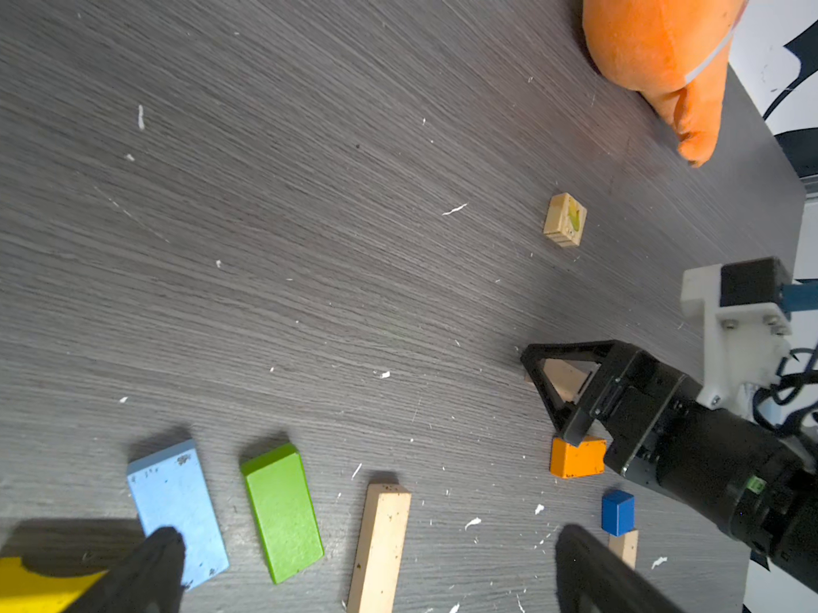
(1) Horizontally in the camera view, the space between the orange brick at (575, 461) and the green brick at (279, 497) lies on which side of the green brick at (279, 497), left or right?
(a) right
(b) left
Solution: a
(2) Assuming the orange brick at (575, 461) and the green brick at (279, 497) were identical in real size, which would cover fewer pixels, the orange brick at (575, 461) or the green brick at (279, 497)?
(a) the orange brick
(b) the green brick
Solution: a
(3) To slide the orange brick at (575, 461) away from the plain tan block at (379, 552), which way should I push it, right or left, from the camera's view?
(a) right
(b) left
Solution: a
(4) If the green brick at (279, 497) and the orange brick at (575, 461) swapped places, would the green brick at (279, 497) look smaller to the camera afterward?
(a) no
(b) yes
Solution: b
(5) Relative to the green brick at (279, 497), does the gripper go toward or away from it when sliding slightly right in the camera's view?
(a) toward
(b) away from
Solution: b
